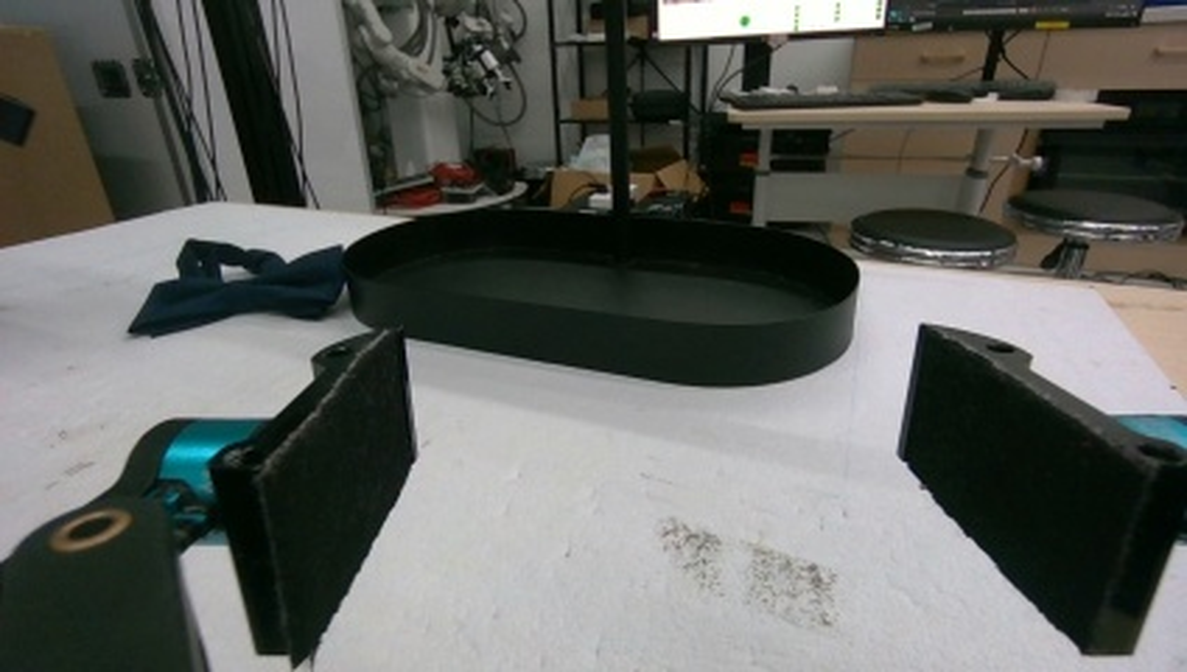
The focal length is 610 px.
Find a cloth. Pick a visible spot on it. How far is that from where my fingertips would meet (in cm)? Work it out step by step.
Where the fingertips would meet: at (640, 370), depth ≈ 11.2 cm
Cloth: at (289, 287), depth ≈ 35.4 cm
Forward = object depth - fingertip depth = 35.4 - 11.2 = 24.2 cm
Right of the fingertips ≈ -18.6 cm
Down from the fingertips ≈ -3.5 cm
Straight-line distance = √(forward² + right² + down²) = √(24.2² + (-18.6)² + (-3.5)²) = 30.7 cm
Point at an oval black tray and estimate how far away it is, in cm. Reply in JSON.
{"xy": [681, 301], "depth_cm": 35.6}
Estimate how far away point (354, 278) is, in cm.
32.2
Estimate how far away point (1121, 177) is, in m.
1.918
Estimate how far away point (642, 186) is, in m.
2.408
